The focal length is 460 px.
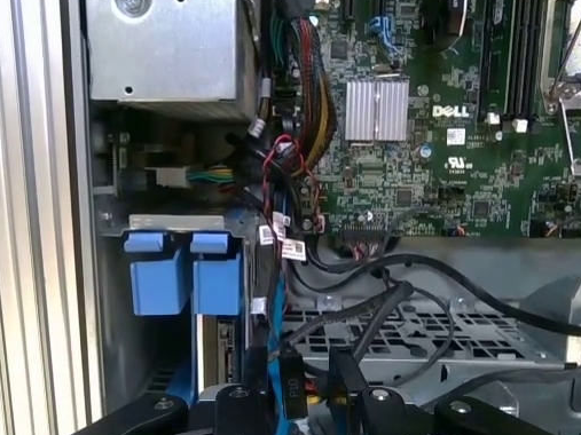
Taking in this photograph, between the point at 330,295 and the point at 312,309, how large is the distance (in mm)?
18

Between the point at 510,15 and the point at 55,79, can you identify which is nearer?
the point at 510,15

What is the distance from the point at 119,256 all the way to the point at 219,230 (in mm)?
63

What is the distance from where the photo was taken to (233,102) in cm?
19.5

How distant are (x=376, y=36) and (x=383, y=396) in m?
0.28

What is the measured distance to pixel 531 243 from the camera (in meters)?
0.36

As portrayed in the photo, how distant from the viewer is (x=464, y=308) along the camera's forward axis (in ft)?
1.19

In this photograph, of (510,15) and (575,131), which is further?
(575,131)

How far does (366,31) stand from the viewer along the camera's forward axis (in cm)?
32.6

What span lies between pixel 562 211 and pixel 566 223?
0.01m

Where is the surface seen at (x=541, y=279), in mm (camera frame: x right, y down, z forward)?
(198, 50, 368)

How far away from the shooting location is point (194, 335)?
0.767 ft

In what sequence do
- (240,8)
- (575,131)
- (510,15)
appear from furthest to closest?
1. (575,131)
2. (510,15)
3. (240,8)

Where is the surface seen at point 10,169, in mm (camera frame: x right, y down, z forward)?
(-228, -39, 355)

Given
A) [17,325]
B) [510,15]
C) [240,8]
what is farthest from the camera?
[17,325]

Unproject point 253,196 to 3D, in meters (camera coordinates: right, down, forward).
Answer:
(-0.024, -0.014, 0.292)

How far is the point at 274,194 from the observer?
29.6 centimetres

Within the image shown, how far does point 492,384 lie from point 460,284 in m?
0.12

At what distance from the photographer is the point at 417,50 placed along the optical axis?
329mm

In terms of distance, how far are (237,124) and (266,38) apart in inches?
2.36

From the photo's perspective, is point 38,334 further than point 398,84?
Yes

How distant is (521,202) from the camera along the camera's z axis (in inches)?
13.73

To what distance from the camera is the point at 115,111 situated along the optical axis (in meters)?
0.21
